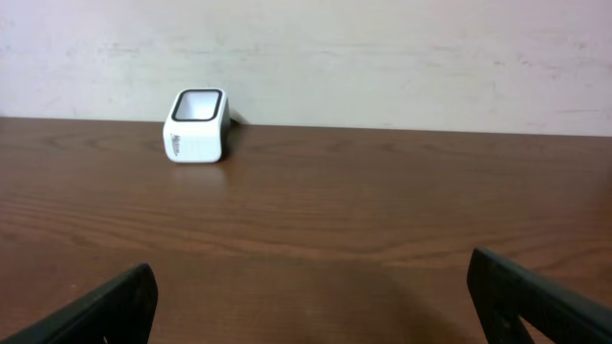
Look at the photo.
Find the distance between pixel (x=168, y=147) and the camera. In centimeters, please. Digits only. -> 47.1
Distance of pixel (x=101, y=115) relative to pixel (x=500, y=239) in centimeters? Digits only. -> 72.7
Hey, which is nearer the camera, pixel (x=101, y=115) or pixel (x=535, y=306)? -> pixel (x=535, y=306)
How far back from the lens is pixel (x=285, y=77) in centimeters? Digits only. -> 56.4
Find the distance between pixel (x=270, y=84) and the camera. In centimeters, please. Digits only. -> 57.3
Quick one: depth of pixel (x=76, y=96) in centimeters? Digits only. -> 62.3
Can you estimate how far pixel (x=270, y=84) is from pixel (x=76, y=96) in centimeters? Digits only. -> 40.3
